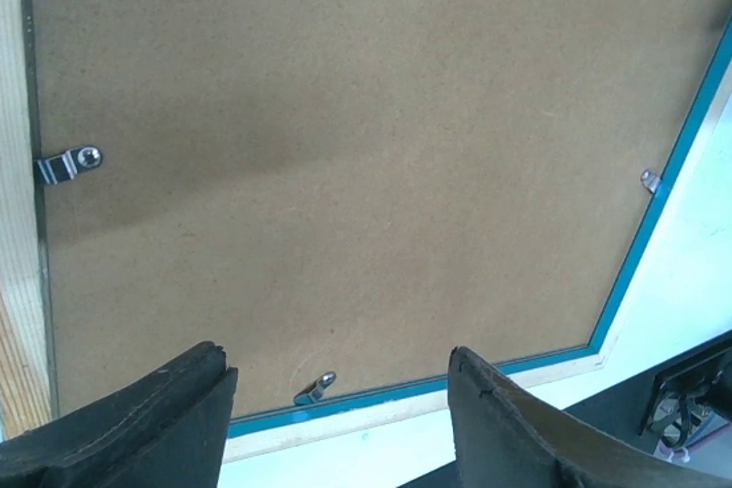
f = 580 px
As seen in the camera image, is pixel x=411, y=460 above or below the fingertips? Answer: Below.
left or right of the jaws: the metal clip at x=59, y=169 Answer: Left.
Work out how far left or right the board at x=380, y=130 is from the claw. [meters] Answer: 0.013m right.
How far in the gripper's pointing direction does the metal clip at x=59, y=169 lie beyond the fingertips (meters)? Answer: 0.054m.
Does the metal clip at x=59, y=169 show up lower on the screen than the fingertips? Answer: No.
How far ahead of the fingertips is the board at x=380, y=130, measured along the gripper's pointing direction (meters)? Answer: 0.103m.
